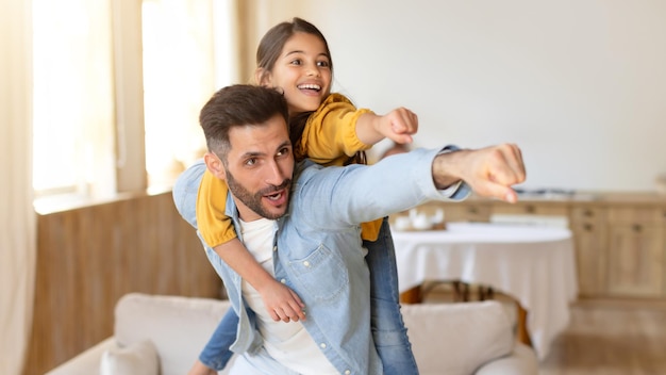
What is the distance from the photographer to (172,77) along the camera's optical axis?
5.71 m

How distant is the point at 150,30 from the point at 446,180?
469cm

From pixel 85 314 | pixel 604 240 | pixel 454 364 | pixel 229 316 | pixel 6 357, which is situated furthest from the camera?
pixel 604 240

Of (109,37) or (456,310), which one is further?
(109,37)

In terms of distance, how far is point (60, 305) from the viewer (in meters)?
4.02

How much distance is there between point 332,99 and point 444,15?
18.5 ft

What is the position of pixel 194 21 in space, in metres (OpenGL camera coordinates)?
(-1.02, 1.22, -6.03)

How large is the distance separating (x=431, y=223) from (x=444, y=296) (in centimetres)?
186

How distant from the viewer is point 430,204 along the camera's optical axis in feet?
21.8

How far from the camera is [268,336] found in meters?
1.74

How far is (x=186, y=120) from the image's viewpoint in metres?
5.83

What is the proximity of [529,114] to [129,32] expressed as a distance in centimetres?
355

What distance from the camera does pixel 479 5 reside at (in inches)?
276

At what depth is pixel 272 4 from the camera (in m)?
7.28

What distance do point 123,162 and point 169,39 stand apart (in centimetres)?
117

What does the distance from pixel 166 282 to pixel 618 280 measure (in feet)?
11.4

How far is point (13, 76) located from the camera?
3.58 metres

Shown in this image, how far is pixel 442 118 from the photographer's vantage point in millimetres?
7082

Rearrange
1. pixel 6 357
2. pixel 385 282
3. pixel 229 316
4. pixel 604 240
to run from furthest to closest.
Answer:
pixel 604 240, pixel 6 357, pixel 229 316, pixel 385 282

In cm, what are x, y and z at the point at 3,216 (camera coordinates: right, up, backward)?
(-141, -13, -350)

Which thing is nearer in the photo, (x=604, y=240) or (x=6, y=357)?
(x=6, y=357)

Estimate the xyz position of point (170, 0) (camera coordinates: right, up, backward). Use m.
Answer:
(-1.14, 1.31, -5.73)

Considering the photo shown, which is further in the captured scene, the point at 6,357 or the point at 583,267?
the point at 583,267
